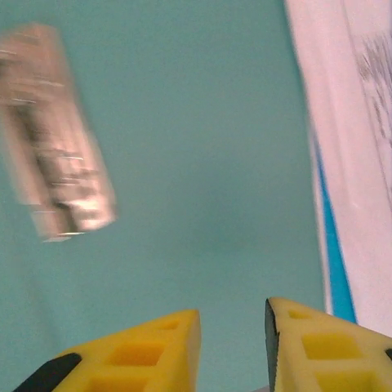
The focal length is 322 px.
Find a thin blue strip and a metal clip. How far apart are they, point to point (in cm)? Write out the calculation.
Thin blue strip: at (338, 276), depth ~ 16.0 cm
Metal clip: at (47, 131), depth ~ 15.2 cm
Offset across the image ~ 15.8 cm
Depth offset = 16.0 - 15.2 = 0.8 cm
Distance = sqrt(offset across the image**2 + depth offset**2) = sqrt(15.8**2 + 0.8**2) = 15.8 cm
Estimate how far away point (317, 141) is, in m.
0.158
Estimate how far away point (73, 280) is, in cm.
15.4
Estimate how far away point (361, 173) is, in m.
0.159
